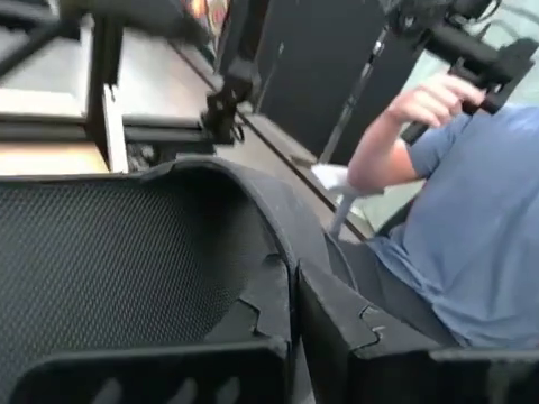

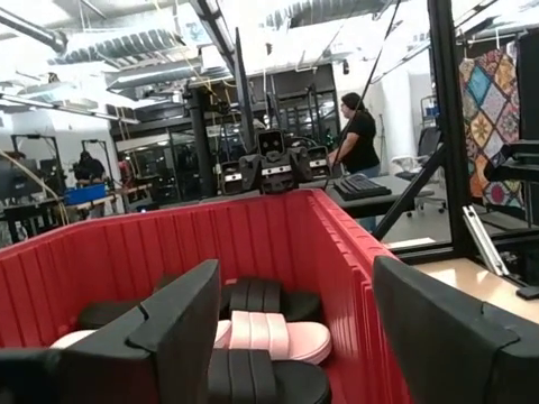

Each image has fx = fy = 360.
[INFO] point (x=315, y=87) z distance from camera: 569 centimeters
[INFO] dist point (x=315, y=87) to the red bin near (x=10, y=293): 568 centimeters
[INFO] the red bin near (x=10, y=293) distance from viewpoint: 44 centimeters
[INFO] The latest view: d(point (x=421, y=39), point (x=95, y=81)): 490 centimeters
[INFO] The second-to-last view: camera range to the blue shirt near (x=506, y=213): 66 centimeters
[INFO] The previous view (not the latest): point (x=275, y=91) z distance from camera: 327 centimeters
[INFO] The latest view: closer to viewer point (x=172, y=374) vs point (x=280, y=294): point (x=172, y=374)
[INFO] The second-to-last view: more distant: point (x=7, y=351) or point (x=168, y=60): point (x=168, y=60)
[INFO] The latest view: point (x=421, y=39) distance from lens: 532 centimeters
